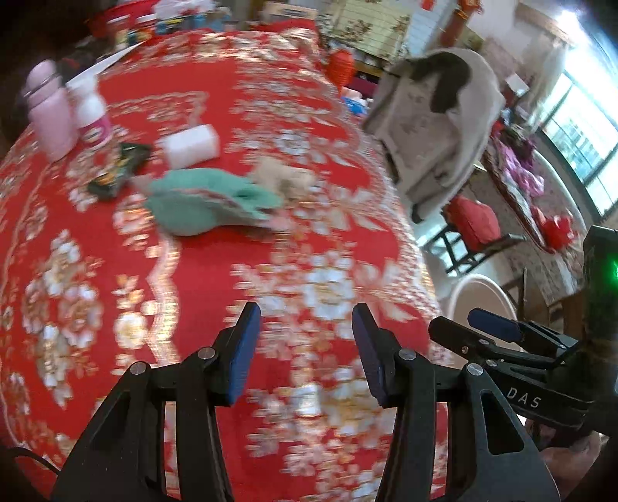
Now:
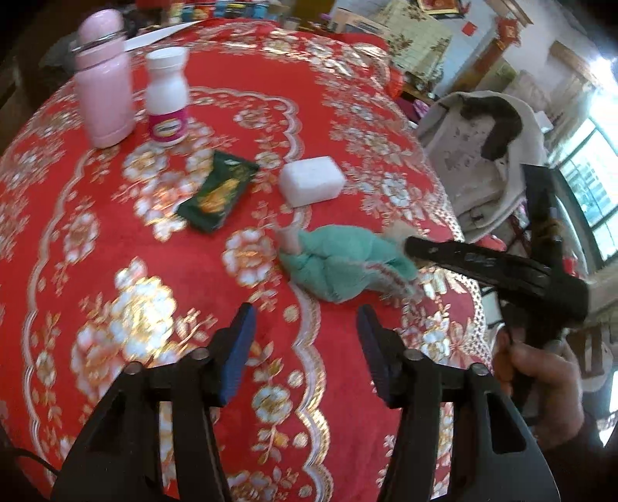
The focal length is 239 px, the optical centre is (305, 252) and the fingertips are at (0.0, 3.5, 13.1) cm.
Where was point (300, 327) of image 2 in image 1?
[158, 262]
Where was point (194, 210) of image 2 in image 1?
[95, 185]
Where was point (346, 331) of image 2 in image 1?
[202, 265]
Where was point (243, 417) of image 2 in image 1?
[104, 339]
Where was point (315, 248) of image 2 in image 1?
[158, 189]
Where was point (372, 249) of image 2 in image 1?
[210, 181]
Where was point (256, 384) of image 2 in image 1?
[118, 311]
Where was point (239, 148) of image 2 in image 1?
[146, 138]
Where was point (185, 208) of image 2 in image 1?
[91, 185]
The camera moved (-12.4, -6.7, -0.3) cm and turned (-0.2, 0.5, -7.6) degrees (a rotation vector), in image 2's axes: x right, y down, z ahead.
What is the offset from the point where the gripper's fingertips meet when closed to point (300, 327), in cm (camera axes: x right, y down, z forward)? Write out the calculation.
Same point in image 1: (158, 262)
Lens distortion: too large to triangulate
Depth ~ 17.9 cm
Right of the camera ~ -0.4 cm
Down from the camera ~ 5.8 cm
From the fingertips = (right, down, depth) - fingertips = (-0.4, 5.8, 17.9) - (0.0, 3.5, 13.1) = (-0.4, 2.3, 4.8) cm
Between the fingers? no
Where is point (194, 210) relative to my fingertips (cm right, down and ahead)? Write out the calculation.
Same point in image 1: (95, 185)
Lens distortion: too large to triangulate
Depth ~ 17.0 cm
Right of the camera ~ -8.7 cm
Down from the camera ~ -3.3 cm
From the fingertips = (right, down, depth) - fingertips = (-8.7, -3.3, 17.0) - (0.0, 3.5, 13.1) = (-8.7, -6.8, 3.9) cm
Between the fingers? no
